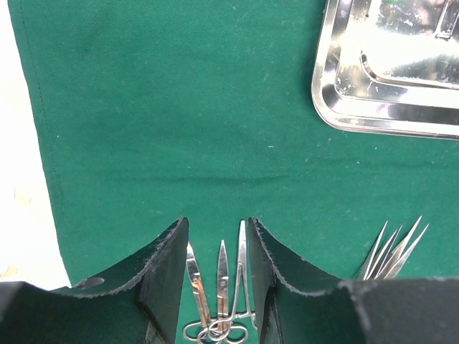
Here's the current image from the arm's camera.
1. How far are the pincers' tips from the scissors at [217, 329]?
202 millimetres.
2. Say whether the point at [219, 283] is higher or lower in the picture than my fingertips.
Lower.
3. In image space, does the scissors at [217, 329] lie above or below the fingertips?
Below.
